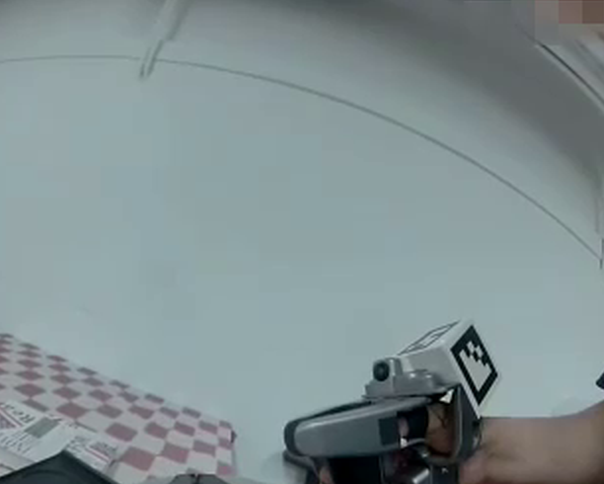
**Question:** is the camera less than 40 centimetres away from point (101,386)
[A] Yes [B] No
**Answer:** B

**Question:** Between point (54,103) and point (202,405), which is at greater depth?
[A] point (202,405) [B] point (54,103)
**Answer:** B

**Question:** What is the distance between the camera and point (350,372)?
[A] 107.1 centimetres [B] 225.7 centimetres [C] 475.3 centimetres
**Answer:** A

